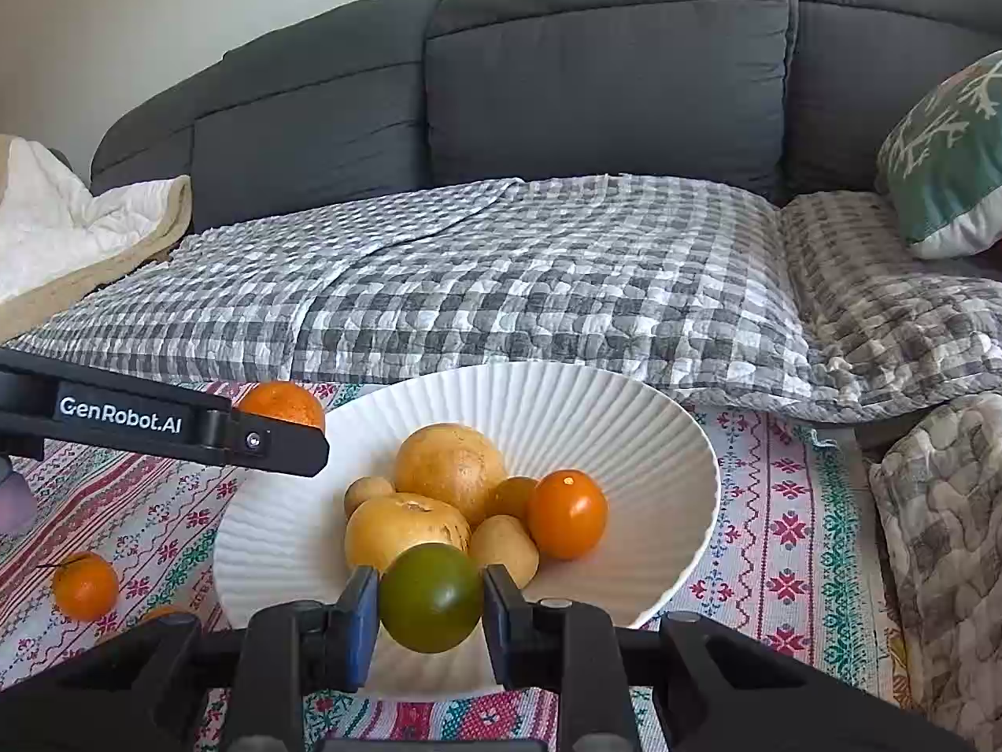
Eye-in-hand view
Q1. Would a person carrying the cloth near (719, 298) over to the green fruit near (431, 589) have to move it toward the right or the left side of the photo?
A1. Left.

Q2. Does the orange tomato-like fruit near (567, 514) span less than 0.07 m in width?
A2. Yes.

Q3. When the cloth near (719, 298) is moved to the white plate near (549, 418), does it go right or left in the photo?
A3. Left.

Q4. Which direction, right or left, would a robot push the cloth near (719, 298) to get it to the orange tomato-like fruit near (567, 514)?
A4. Left.

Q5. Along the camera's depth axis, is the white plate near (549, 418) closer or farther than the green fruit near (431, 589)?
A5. Farther.

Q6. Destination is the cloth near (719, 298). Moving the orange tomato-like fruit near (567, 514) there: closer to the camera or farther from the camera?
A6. Farther.

